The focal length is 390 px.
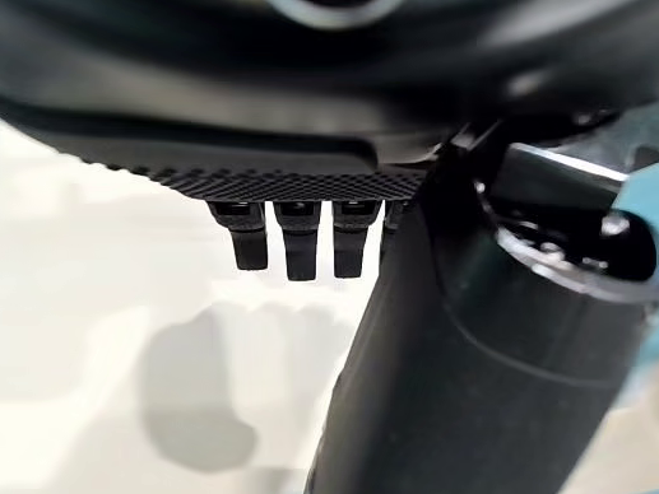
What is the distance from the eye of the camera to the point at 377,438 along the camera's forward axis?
7.2cm

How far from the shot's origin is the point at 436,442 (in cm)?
6.4

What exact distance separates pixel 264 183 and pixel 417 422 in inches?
2.11

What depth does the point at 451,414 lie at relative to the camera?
6.1cm

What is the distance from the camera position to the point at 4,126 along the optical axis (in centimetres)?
20.3

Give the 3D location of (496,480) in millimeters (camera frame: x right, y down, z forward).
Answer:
(27, 38, 64)

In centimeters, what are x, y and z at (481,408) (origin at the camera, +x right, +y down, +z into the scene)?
(2.3, 2.4, 5.8)

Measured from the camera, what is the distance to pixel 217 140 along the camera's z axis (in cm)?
6.2

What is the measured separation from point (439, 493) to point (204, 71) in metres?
0.077

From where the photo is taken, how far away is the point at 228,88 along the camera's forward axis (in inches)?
2.05

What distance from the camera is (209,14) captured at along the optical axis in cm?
4.6

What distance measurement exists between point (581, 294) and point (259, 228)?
0.107 meters

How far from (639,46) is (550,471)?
0.063 metres

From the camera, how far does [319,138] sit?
0.196 ft

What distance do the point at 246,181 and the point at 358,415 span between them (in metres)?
0.052

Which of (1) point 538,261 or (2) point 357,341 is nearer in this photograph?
(1) point 538,261

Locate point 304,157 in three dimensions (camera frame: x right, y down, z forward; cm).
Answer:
(-0.4, -1.5, 6.4)

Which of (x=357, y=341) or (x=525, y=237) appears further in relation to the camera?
(x=357, y=341)

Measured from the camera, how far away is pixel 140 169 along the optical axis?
74mm
